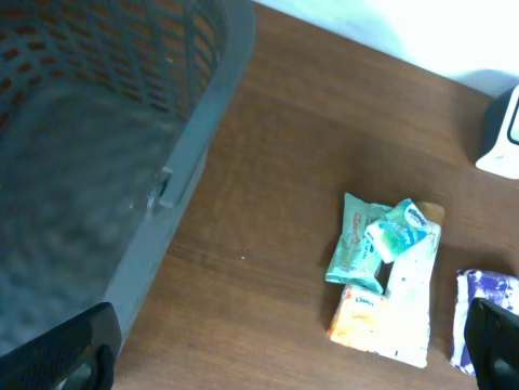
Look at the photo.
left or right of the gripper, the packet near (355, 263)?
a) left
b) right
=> b
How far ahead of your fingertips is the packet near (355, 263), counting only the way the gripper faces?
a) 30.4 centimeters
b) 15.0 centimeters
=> a
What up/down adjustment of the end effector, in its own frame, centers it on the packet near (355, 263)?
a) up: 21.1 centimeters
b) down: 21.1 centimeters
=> b
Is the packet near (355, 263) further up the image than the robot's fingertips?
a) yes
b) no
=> a
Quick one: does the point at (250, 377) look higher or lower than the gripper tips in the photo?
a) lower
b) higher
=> a
